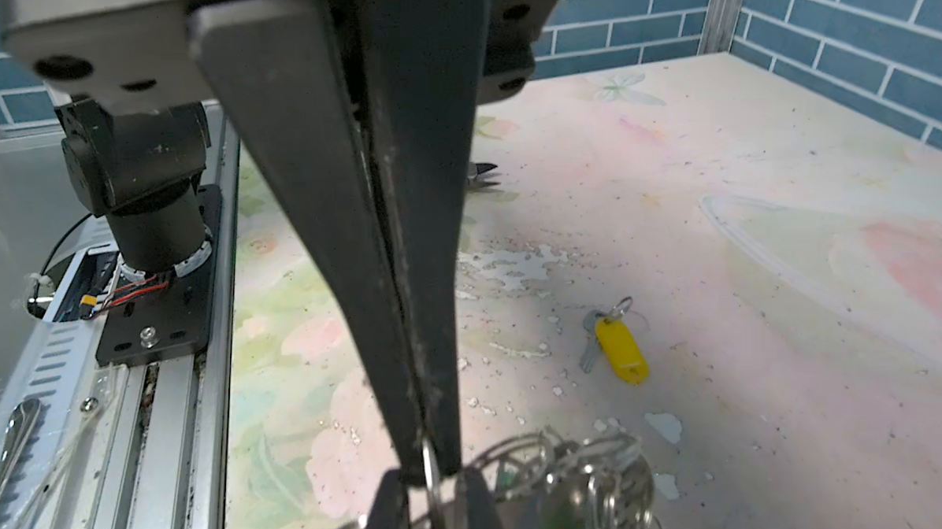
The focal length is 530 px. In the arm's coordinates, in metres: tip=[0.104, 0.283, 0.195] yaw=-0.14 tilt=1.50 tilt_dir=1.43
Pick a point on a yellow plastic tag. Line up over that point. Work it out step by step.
Yellow plastic tag: pixel (618, 343)
Where the gripper would land: (420, 495)
Offset right in the image ≈ 0.128 m
Offset up in the image ≈ 0.198 m
Image right, in the arm's axes = (cos(yaw), sin(yaw)) = (cos(-0.14), sin(-0.14)) = (0.990, -0.140)
Image up, in the arm's axes = (-sin(yaw), cos(yaw)) = (0.140, 0.990)
Move = offset right × image right + offset up × image up = 0.128 × (0.990, -0.140) + 0.198 × (0.140, 0.990) = (0.154, 0.178) m
Target = tip + move = (0.104, 0.283) + (0.154, 0.178) = (0.258, 0.461) m
Distance to move = √(0.154² + 0.178²) = 0.235 m
Lined up already (within 0.02 m)? 0.235 ≥ 0.02, so no
